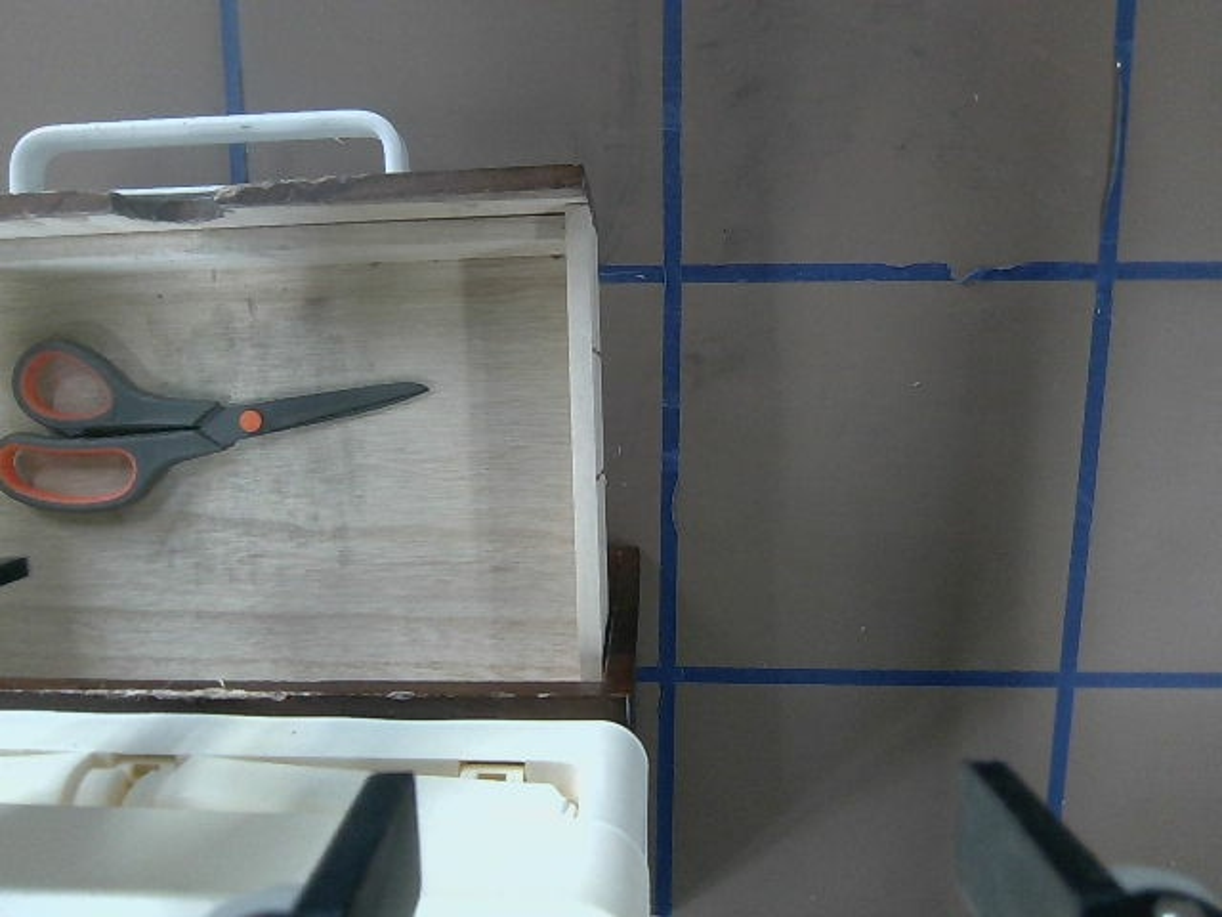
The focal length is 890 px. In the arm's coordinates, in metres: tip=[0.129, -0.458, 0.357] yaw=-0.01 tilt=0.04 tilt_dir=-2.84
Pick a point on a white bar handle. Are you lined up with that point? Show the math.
White bar handle: pixel (48, 142)
Spot straight below the gripper: (666, 488)
Gap right in the image ~ -0.253 m
Gap up in the image ~ 0.171 m
Image right, in the arm's axes = (cos(yaw), sin(yaw)) = (cos(-0.01), sin(-0.01)) = (1.000, -0.010)
Image up, in the arm's axes = (-sin(yaw), cos(yaw)) = (0.010, 1.000)
Move = gap right * image right + gap up * image up = -0.253 * (1.000, -0.010) + 0.171 * (0.010, 1.000) = (-0.251, 0.174) m
Goal = tip + move = (0.129, -0.458) + (-0.251, 0.174) = (-0.122, -0.284) m
Distance to move = sqrt((-0.251)**2 + 0.174**2) = 0.305 m
Lined up (within 0.02 m)? 0.305 >= 0.02, so no
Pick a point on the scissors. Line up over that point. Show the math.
Scissors: pixel (125, 438)
Spot straight below the gripper: (666, 488)
Gap right in the image ~ -0.241 m
Gap up in the image ~ 0.047 m
Image right, in the arm's axes = (cos(yaw), sin(yaw)) = (cos(-0.01), sin(-0.01)) = (1.000, -0.010)
Image up, in the arm's axes = (-sin(yaw), cos(yaw)) = (0.010, 1.000)
Move = gap right * image right + gap up * image up = -0.241 * (1.000, -0.010) + 0.047 * (0.010, 1.000) = (-0.241, 0.049) m
Goal = tip + move = (0.129, -0.458) + (-0.241, 0.049) = (-0.112, -0.409) m
Distance to move = sqrt((-0.241)**2 + 0.049**2) = 0.246 m
Lined up before the move (within 0.02 m)? 0.246 >= 0.02, so no
